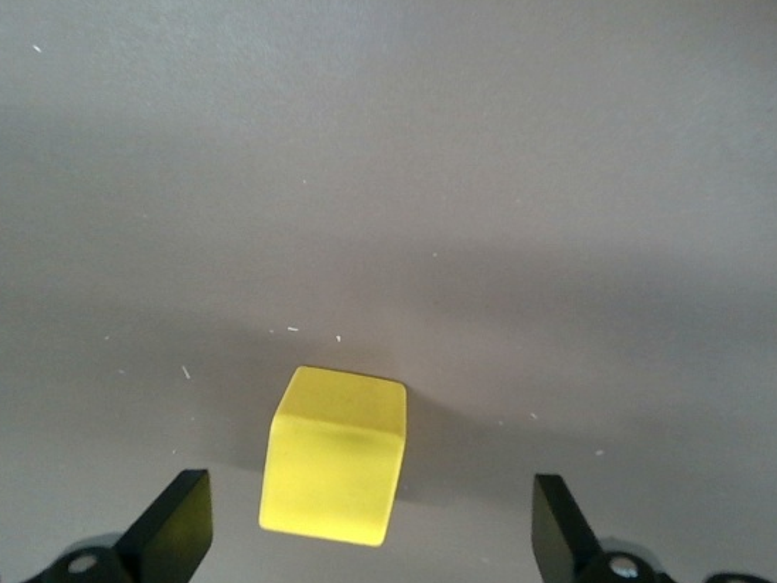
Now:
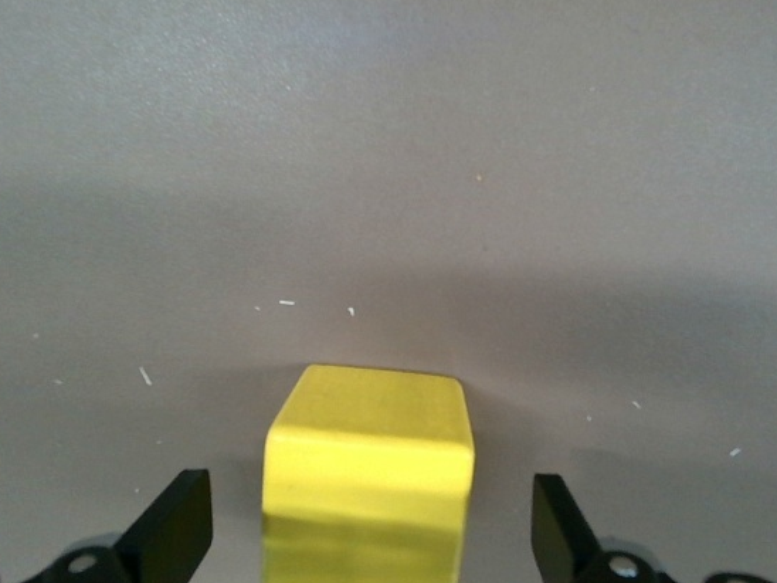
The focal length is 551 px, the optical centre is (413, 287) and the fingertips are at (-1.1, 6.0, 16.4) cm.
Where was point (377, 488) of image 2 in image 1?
[342, 459]
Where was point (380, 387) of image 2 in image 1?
[348, 388]
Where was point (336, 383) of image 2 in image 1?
[319, 383]
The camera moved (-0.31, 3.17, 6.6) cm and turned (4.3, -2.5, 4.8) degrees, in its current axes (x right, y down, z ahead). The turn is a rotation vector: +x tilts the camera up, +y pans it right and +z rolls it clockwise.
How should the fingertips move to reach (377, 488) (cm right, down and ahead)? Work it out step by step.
Match in image 1: (342, 459)
Lens distortion: small
Without the rotation = (342, 459) rotated by (-4.3, 2.5, -4.8) degrees = (381, 509)
Parallax in y = 509 - 488 = 21 px
Pixels from centre = 509 - 287 = 222 px
Depth = (focal length · move down - pixels from centre · move ahead) / parallax = (551 · 3.17 - 222 · 6.6) / 21 = (1746.67 - 1465.2) / 21 = 281.47 / 21 = 13.4 cm
Right of the camera = (x - centre x) · depth / focal length = (377 - 413) · 13.4 / 551 = -0.9 cm
Down from the camera = (y - centre y) · depth / focal length = (488 - 287) · 13.4 / 551 = 4.9 cm
Offset = (right, down, depth) - fingertips = (-0.9, 4.9, 13.4) - (-1.1, 6.0, 16.4) = (0.2, -1.1, -3.0) cm
Would closing now pinch that exact spot? maybe
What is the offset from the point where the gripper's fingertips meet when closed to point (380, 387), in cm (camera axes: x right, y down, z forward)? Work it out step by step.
Match in image 1: (348, 388)
Lens distortion: small
Without the rotation = (348, 388) rotated by (-4.3, 2.5, -4.8) degrees = (382, 435)
Parallax in y = 435 - 387 = 48 px
Pixels from centre = 435 - 287 = 148 px
Depth = (focal length · move down - pixels from centre · move ahead) / parallax = (551 · 3.17 - 148 · 6.6) / 48 = (1746.67 - 976.8) / 48 = 769.87 / 48 = 16.0 cm
Right of the camera = (x - centre x) · depth / focal length = (380 - 413) · 16.0 / 551 = -1.0 cm
Down from the camera = (y - centre y) · depth / focal length = (387 - 287) · 16.0 / 551 = 2.9 cm
Offset = (right, down, depth) - fingertips = (-1.0, 2.9, 16.0) - (-1.1, 6.0, 16.4) = (0.1, -3.1, -0.4) cm
Would closing now pinch that exact spot? no
